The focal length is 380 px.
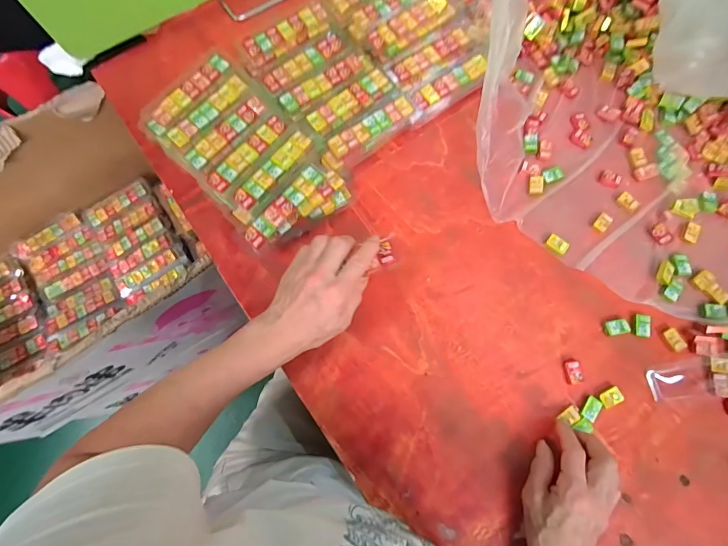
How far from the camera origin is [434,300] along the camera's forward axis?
1.520 feet

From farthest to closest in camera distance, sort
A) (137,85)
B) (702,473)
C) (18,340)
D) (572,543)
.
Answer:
(18,340) → (137,85) → (702,473) → (572,543)

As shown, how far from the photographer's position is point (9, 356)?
0.709 m

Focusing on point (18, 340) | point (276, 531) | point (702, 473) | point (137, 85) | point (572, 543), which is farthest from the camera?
point (18, 340)

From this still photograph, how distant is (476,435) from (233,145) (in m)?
0.450

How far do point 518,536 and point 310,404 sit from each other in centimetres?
25.8

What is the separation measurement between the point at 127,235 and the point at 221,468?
0.488 metres

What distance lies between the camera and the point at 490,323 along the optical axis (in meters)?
0.459

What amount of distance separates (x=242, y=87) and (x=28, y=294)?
0.619m

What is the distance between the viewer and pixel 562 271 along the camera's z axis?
0.471 m

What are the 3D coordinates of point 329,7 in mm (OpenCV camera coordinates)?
(-47, -362, 520)

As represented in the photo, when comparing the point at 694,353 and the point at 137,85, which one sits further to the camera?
the point at 137,85

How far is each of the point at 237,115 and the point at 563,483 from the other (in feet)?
1.798

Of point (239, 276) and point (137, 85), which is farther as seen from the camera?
point (137, 85)

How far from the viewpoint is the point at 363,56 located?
1.691 feet

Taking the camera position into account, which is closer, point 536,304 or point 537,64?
point 536,304

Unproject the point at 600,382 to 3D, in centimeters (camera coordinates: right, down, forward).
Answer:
(27.4, 12.8, 44.2)

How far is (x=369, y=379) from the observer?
440 millimetres

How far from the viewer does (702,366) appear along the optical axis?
1.452 ft

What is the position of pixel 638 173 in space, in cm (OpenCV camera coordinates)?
(36.2, -13.1, 50.2)

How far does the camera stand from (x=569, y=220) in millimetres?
489

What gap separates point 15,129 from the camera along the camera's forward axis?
0.586 metres

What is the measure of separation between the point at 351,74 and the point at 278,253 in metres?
0.255
